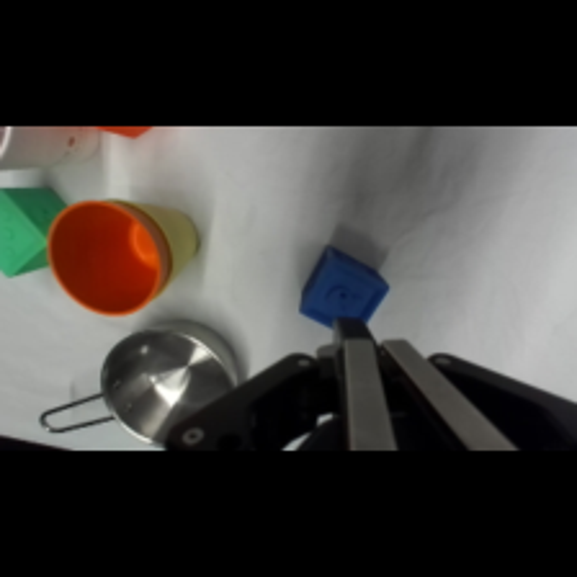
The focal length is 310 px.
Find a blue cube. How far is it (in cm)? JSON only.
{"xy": [338, 287], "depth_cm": 25.3}
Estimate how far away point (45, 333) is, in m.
0.350
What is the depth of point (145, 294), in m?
0.251
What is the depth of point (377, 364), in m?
0.102
